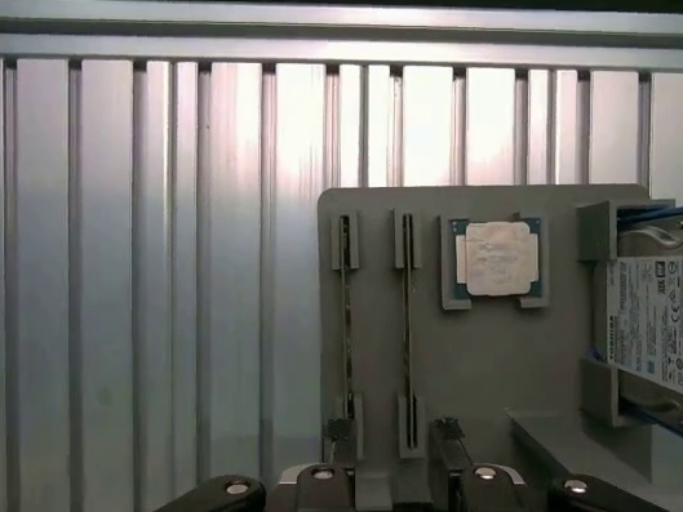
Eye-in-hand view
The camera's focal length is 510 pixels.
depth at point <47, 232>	32.2cm.
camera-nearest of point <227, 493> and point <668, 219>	Point <227, 493>.
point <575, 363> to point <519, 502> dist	24.1cm.
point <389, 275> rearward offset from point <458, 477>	20.4cm.
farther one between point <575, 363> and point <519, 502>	Point <575, 363>.
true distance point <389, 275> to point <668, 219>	15.0cm.
